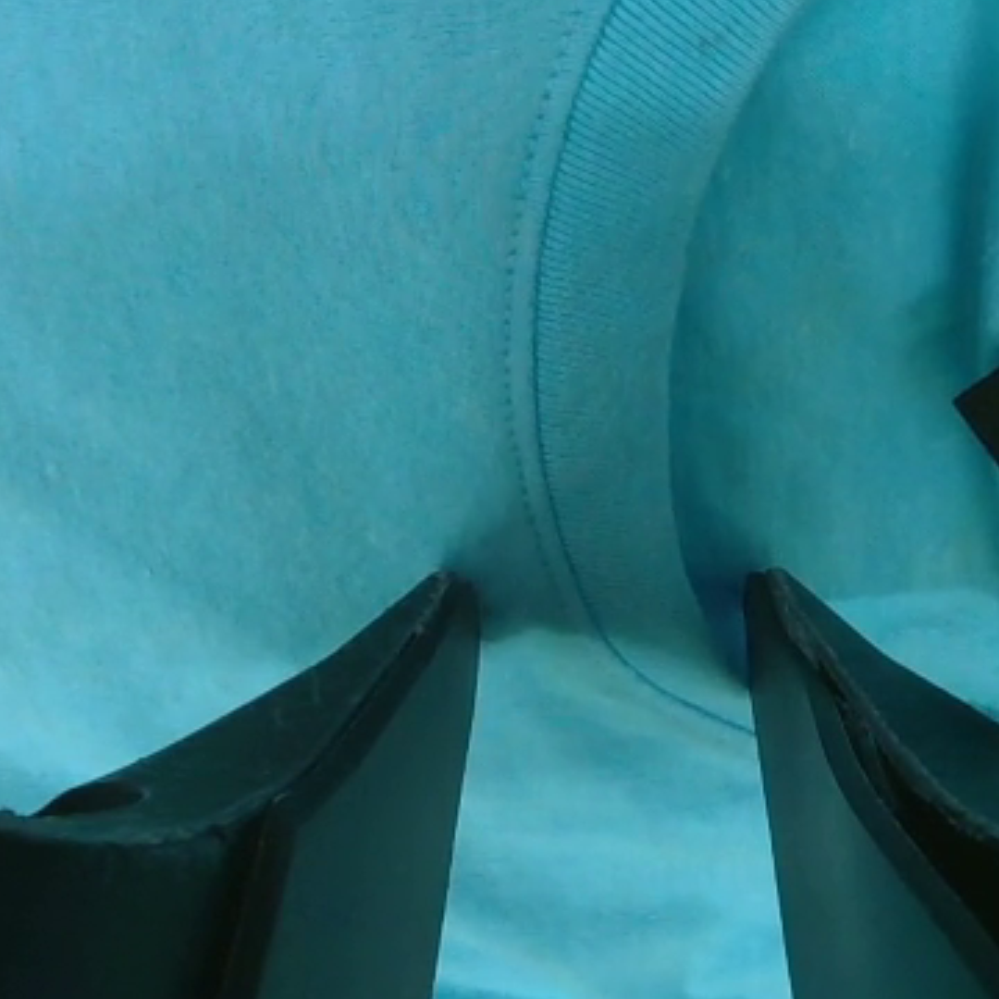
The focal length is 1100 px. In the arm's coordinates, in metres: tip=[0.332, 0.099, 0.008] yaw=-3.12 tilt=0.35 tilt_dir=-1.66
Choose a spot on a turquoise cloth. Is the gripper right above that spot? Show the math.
Turquoise cloth: at (270, 201)
Spot straight below the gripper: (605, 592)
Error right in the picture ≈ -0.037 m
Error up in the picture ≈ 0.056 m
Picture right, in the arm's axes = (cos(yaw), sin(yaw)) = (cos(-3.12), sin(-3.12)) = (-1.000, -0.022)
Picture up, in the arm's axes = (-sin(yaw), cos(yaw)) = (0.022, -1.000)
Move = error right × picture right + error up × picture up = -0.037 × (-1.000, -0.022) + 0.056 × (0.022, -1.000) = (0.038, -0.055) m
Target = tip + move = (0.332, 0.099) + (0.038, -0.055) = (0.370, 0.044) m
Length of the move = √(0.038² + (-0.055)²) = 0.067 m
Lined up (within 0.02 m)? 0.067 ≥ 0.02, so no
